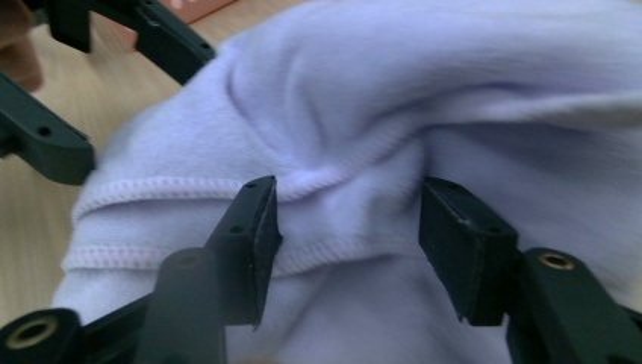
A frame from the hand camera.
point (x=536, y=69) observed depth (centimetres): 7
closer to camera (point (x=526, y=276) vs point (x=392, y=106)): point (x=526, y=276)
farther one between point (x=347, y=190) and point (x=34, y=191): point (x=34, y=191)
point (x=58, y=46) depth (centimetres): 34
point (x=227, y=160) depth (from camera) (centimetres): 12
